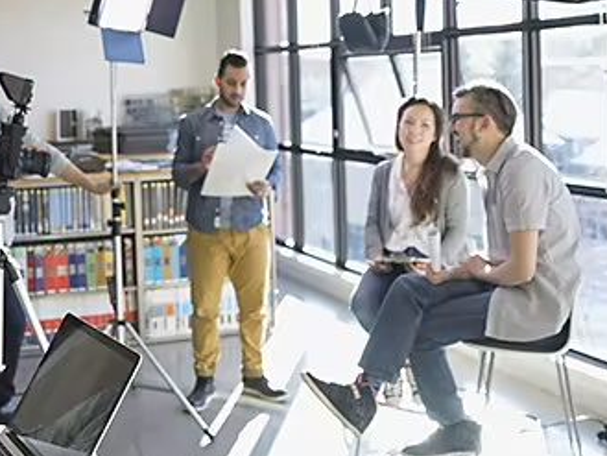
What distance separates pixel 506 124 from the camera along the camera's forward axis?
11.2 feet

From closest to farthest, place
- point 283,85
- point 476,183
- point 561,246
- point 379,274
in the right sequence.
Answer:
point 561,246 → point 379,274 → point 476,183 → point 283,85

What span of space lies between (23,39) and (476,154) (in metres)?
5.75

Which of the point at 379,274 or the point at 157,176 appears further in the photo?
the point at 157,176

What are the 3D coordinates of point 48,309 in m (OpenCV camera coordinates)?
(-1.38, 0.44, 5.44)

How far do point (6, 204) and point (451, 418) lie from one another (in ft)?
5.42

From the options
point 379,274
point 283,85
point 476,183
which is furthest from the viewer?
point 283,85

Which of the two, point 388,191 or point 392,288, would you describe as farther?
point 388,191

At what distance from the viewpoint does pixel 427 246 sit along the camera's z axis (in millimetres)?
3989

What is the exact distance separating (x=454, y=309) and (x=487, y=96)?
2.34 feet

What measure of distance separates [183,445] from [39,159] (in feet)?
4.48

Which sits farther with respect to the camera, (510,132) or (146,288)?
(146,288)

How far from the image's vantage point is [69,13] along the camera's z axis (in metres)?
8.31

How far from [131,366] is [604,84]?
3.42 metres

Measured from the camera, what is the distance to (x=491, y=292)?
3.32 metres

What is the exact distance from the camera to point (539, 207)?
3.23m

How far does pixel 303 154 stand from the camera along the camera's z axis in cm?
760

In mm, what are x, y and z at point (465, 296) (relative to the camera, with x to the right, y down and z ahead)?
(516, 216, 3349)

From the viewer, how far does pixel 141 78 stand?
8.64 m

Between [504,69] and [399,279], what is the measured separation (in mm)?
2148

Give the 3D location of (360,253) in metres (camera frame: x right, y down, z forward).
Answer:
(0.38, 0.17, 6.91)

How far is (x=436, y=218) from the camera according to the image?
3977 millimetres

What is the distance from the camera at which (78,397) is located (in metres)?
1.86
